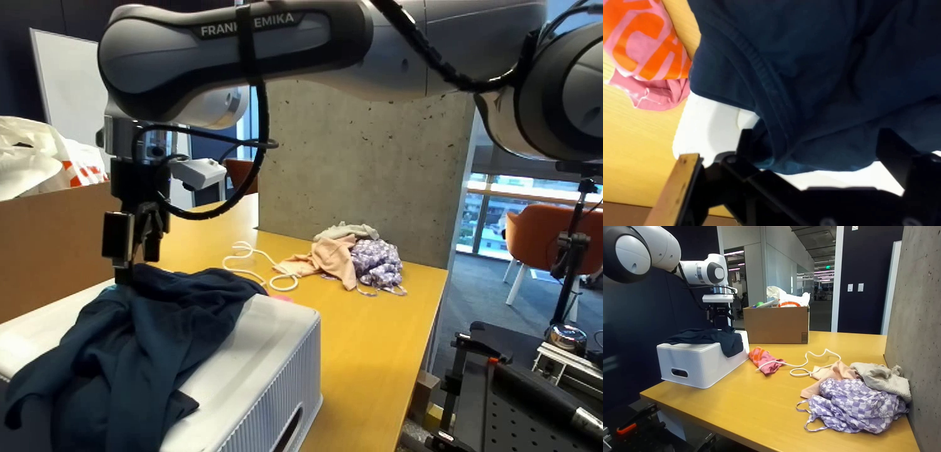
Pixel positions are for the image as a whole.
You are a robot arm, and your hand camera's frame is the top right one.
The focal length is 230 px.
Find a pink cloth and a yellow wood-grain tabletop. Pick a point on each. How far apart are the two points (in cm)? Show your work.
Pink cloth: at (637, 59), depth ≈ 25.7 cm
Yellow wood-grain tabletop: at (618, 150), depth ≈ 38.8 cm
Gap in the image plane ≈ 16.5 cm
Depth gap = 38.8 − 25.7 = 13.1 cm
Total distance = √(gap in the image plane² + depth gap²) = √(16.5² + 13.1²) = 21.1 cm
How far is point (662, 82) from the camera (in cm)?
32.3
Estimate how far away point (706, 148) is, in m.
0.211
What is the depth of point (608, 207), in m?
0.424
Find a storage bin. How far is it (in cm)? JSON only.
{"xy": [706, 125], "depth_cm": 20.2}
